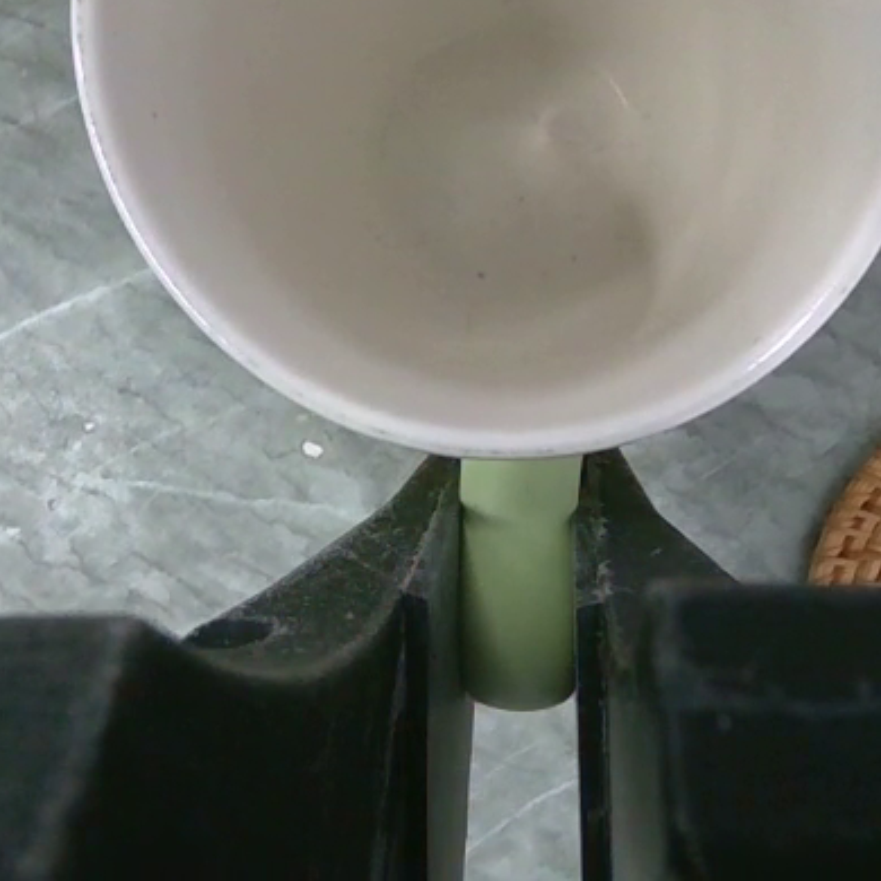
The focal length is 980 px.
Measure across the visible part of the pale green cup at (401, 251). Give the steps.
Actual size ≈ 6.6 cm
Endpoints: (143, 251), (875, 251)
Size in pixels = 875 - 143 = 732 px
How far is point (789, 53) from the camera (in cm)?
11.0
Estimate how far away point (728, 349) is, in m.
0.095
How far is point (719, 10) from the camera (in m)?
0.119
